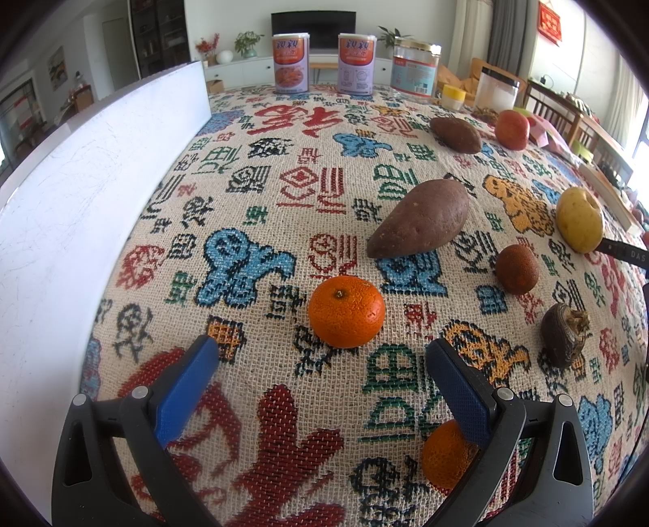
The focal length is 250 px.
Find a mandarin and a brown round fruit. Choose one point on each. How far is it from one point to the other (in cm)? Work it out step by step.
Mandarin: pixel (345, 306), depth ≈ 10.0 cm
Brown round fruit: pixel (517, 268), depth ≈ 11.4 cm
Offset across the image ≈ 10.7 cm
Depth offset = 11.4 - 10.0 = 1.4 cm
Total distance = √(offset across the image² + depth offset²) = √(10.7² + 1.4²) = 10.8 cm
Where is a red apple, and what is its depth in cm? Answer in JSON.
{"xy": [512, 127], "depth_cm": 24.6}
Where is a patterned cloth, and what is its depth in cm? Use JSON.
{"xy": [300, 431], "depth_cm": 9.0}
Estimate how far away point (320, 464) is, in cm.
8.1
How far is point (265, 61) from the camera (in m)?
1.883
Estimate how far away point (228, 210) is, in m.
0.171
